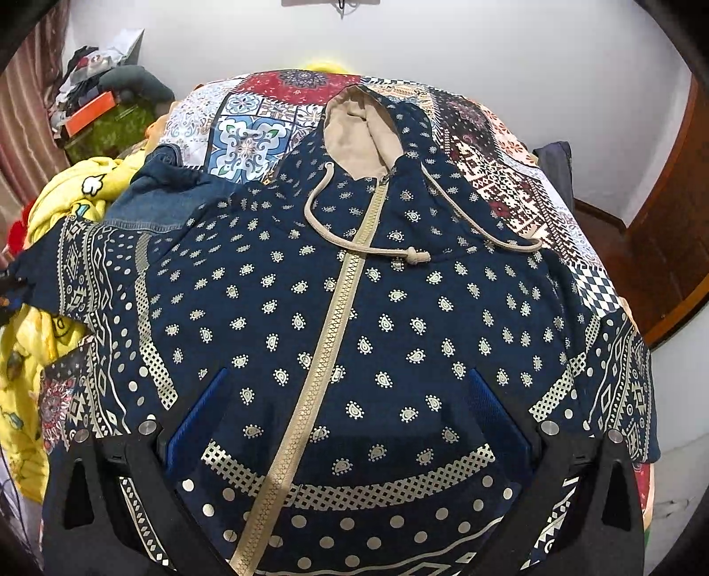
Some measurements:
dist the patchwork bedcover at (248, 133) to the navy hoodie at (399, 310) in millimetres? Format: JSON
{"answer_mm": 374}
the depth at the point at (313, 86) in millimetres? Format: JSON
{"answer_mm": 432}
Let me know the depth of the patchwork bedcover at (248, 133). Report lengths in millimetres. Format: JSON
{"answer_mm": 360}
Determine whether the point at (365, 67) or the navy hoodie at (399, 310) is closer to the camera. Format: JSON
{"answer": "navy hoodie at (399, 310)"}
